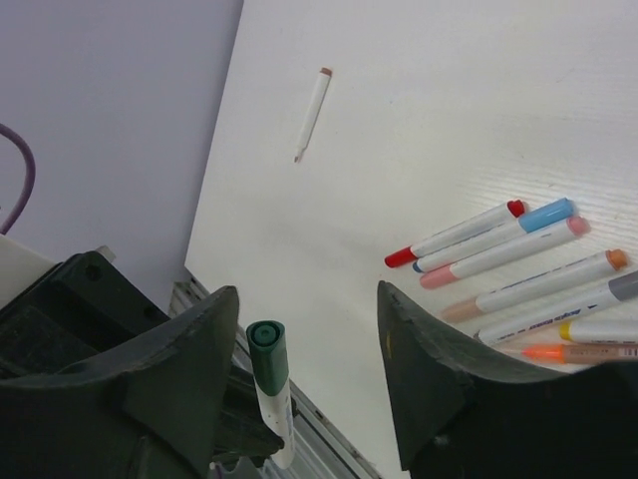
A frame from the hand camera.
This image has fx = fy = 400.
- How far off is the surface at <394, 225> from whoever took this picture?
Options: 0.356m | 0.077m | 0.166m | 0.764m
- 0.356m
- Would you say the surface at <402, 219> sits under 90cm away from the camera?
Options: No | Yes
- Yes
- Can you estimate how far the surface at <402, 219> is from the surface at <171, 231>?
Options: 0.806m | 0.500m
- 0.500m
